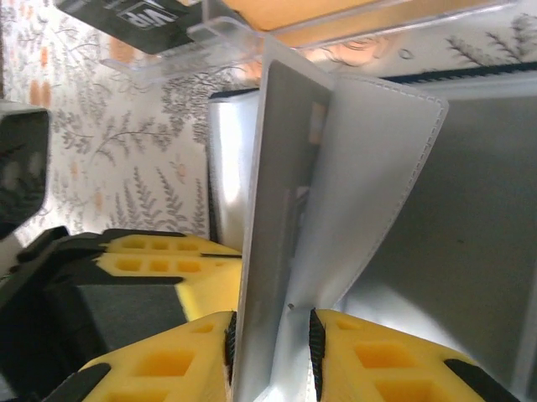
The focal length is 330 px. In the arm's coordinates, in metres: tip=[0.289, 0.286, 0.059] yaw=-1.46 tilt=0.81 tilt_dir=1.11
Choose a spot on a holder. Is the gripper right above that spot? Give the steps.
Holder: at (470, 251)
Spot straight below the gripper: (342, 291)
Error right in the image ≈ 0.040 m
Error up in the image ≈ 0.019 m
Image right, in the arm's axes = (cos(yaw), sin(yaw)) = (cos(-1.46), sin(-1.46)) = (0.111, -0.994)
Image up, in the arm's axes = (-sin(yaw), cos(yaw)) = (0.994, 0.111)
Move = error right · image right + error up · image up = 0.040 · (0.111, -0.994) + 0.019 · (0.994, 0.111) = (0.023, -0.038) m
Target = tip + move = (0.289, 0.286) + (0.023, -0.038) = (0.312, 0.248) m
Length of the move = √(0.023² + (-0.038)²) = 0.044 m
Lined up (within 0.02 m)? 0.044 ≥ 0.02, so no
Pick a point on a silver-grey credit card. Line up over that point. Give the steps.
Silver-grey credit card: at (281, 209)
Spot straight below the gripper: (342, 291)
Error right in the image ≈ 0.002 m
Error up in the image ≈ 0.033 m
Image right, in the arm's axes = (cos(yaw), sin(yaw)) = (cos(-1.46), sin(-1.46)) = (0.111, -0.994)
Image up, in the arm's axes = (-sin(yaw), cos(yaw)) = (0.994, 0.111)
Move = error right · image right + error up · image up = 0.002 · (0.111, -0.994) + 0.033 · (0.994, 0.111) = (0.033, 0.002) m
Target = tip + move = (0.289, 0.286) + (0.033, 0.002) = (0.322, 0.288) m
Length of the move = √(0.033² + 0.002²) = 0.033 m
Lined up before the move (within 0.02 m)? 0.033 ≥ 0.02, so no
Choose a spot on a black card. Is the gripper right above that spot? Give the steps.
Black card: at (134, 12)
Spot straight below the gripper: (342, 291)
Error right in the image ≈ -0.092 m
Error up in the image ≈ 0.125 m
Image right, in the arm's axes = (cos(yaw), sin(yaw)) = (cos(-1.46), sin(-1.46)) = (0.111, -0.994)
Image up, in the arm's axes = (-sin(yaw), cos(yaw)) = (0.994, 0.111)
Move = error right · image right + error up · image up = -0.092 · (0.111, -0.994) + 0.125 · (0.994, 0.111) = (0.114, 0.105) m
Target = tip + move = (0.289, 0.286) + (0.114, 0.105) = (0.403, 0.391) m
Length of the move = √(0.114² + 0.105²) = 0.155 m
Lined up (within 0.02 m)? 0.155 ≥ 0.02, so no
